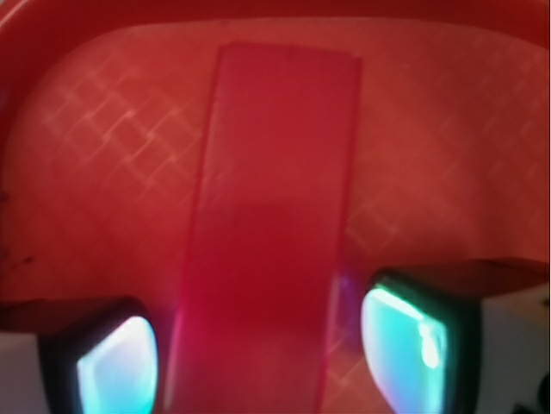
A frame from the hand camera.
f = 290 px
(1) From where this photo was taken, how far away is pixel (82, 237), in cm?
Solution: 7.3 cm
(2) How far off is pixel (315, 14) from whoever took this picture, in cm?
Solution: 7.3 cm
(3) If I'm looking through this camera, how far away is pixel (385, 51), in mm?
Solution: 73 mm
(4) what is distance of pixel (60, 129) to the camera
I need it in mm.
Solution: 74 mm
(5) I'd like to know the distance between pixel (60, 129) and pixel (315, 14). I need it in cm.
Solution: 7.6 cm
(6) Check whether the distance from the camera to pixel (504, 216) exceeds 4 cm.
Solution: Yes
